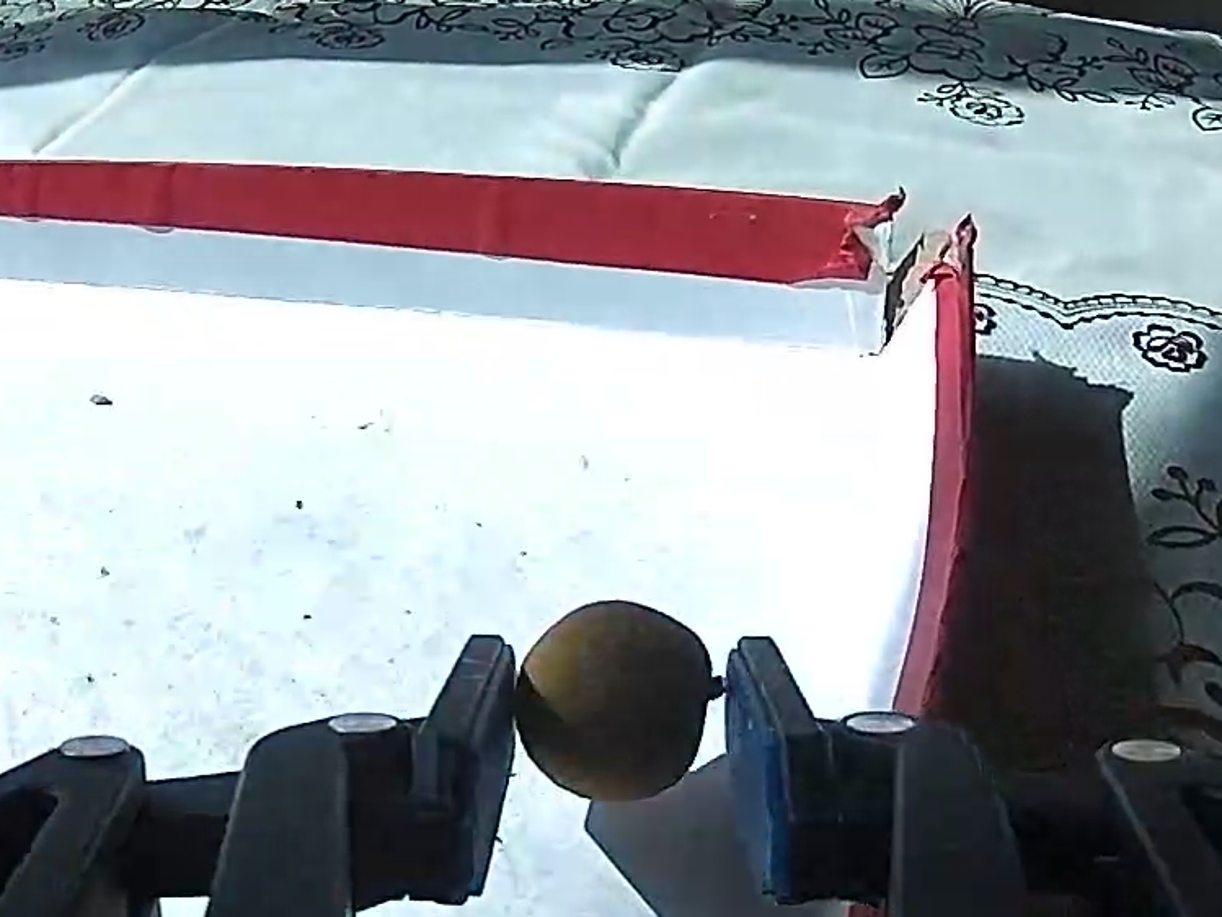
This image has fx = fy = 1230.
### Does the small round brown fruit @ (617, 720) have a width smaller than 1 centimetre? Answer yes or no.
no

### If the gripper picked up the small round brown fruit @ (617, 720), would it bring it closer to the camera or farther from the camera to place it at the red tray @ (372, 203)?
farther

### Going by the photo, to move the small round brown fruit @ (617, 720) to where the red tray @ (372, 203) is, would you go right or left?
left

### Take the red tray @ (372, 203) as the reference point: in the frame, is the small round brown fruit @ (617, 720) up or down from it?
down

